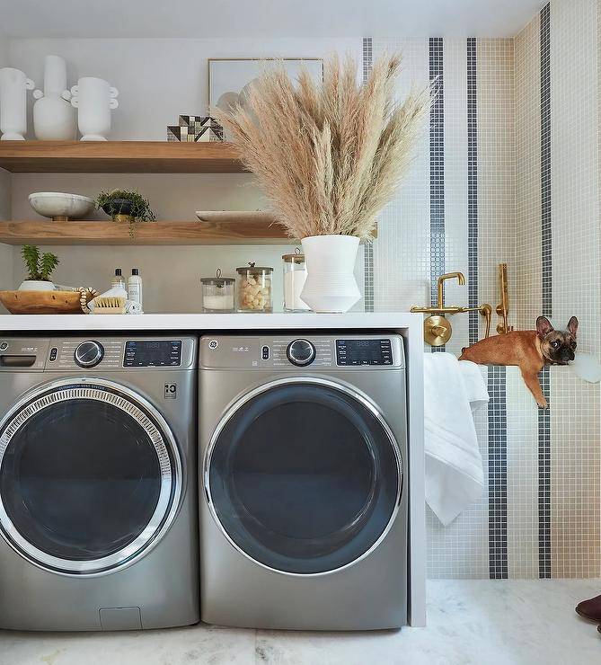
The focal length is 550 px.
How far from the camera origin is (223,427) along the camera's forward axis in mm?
1597

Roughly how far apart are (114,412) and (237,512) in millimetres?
466

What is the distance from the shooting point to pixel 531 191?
247 cm

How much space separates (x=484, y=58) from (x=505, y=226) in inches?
31.7

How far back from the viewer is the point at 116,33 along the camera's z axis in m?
2.53

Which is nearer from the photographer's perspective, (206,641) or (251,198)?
(206,641)

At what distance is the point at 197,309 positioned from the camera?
103 inches

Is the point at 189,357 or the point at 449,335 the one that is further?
the point at 449,335

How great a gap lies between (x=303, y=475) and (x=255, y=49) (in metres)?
2.01

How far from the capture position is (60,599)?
5.33 feet

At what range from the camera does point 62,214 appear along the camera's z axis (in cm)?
236

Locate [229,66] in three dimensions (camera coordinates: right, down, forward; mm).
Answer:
(-330, -1239, 2545)

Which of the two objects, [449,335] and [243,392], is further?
[449,335]

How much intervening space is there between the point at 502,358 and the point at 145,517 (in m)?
1.40

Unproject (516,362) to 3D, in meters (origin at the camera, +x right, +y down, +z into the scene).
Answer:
(0.81, 0.11, 2.06)

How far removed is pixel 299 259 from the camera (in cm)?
211

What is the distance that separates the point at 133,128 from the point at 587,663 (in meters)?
2.67

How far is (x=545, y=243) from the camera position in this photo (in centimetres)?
236

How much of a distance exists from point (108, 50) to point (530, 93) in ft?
6.43

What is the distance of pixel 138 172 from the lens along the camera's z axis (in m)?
2.56

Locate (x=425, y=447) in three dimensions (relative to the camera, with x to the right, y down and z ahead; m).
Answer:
(0.41, 0.38, 1.79)
